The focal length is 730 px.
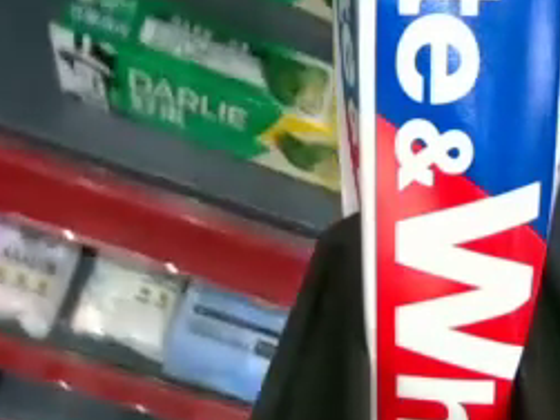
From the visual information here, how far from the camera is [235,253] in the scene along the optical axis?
1.145 feet

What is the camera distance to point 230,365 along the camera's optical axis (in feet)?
2.303

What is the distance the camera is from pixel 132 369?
726 mm

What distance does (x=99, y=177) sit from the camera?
34.2 centimetres

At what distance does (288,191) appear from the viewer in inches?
13.81

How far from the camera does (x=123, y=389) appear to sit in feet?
2.424

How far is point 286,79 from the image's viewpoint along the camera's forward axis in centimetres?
32.1

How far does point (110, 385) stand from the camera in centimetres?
73.7

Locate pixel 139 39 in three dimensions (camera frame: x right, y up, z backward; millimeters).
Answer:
(-58, 70, -319)

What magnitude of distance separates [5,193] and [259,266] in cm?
12.4

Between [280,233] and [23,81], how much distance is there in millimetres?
138

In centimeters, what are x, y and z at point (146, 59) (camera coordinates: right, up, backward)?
(-5.4, 6.2, -31.6)

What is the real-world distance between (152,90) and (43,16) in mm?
82

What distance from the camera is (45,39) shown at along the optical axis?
0.366 meters

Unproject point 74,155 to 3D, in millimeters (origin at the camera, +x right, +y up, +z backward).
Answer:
(-91, 23, -343)
